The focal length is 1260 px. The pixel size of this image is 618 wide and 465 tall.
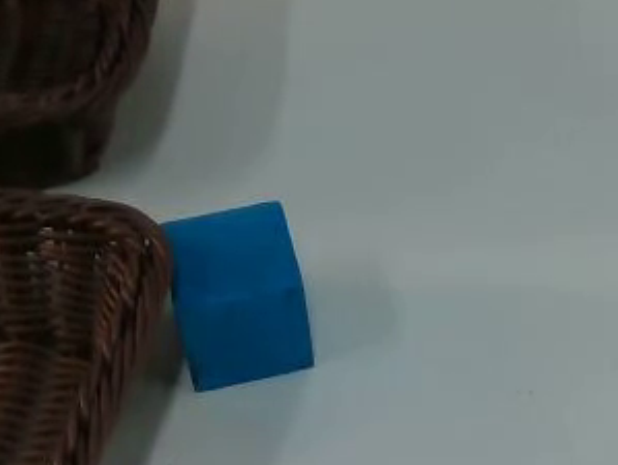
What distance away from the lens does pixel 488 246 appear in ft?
1.789

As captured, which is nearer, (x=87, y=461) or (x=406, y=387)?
(x=87, y=461)

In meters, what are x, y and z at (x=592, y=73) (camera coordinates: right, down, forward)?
(0.140, -0.079, 0.625)

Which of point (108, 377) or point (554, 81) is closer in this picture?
point (108, 377)

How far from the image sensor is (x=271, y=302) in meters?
0.475

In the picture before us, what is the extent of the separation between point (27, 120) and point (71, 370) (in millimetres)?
105

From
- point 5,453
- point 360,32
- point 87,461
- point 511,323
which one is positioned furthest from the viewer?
point 360,32

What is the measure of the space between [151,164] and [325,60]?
10.9 cm

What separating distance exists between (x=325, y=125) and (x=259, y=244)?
0.463ft

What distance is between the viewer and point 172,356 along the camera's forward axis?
515 mm

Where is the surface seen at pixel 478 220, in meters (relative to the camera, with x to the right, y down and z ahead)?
(0.075, -0.006, 0.558)

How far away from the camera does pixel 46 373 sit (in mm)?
498

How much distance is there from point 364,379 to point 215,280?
73mm

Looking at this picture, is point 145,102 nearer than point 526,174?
No

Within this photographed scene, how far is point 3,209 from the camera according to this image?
49.3 cm

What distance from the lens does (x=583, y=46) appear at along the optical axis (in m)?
0.641

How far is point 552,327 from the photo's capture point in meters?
0.508

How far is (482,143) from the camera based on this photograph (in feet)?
1.951

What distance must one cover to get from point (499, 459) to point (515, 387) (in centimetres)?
3.6

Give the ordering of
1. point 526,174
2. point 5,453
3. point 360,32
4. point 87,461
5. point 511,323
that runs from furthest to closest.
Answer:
point 360,32 → point 526,174 → point 511,323 → point 5,453 → point 87,461

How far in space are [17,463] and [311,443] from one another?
0.352 feet

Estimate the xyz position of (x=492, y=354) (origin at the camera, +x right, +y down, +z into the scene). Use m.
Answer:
(0.074, 0.049, 0.501)

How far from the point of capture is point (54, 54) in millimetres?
640
